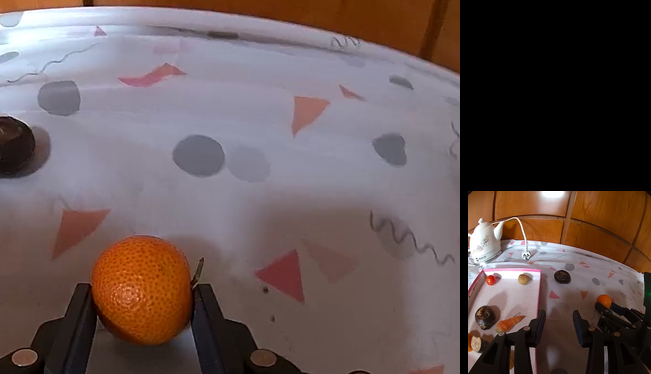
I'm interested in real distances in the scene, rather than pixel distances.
distance from the spot at pixel <297, 273> to the spot at pixel <54, 332> is roughly 11 cm
The camera sees the orange at <142, 289> at a depth of 10 cm.
The distance between the camera and the spot at pixel <224, 48> comes out to 30 cm.
A string stretched from the spot at pixel <370, 52> to the orange at <142, 289> would measure 34 cm.
Behind the spot at pixel <54, 332>, at a greater camera distance, sits the spot at pixel <400, 168>, by 14 cm.
The range from the camera to the spot at pixel <297, 273> is 16 cm.
The spot at pixel <370, 52> sits 32 cm from the camera.
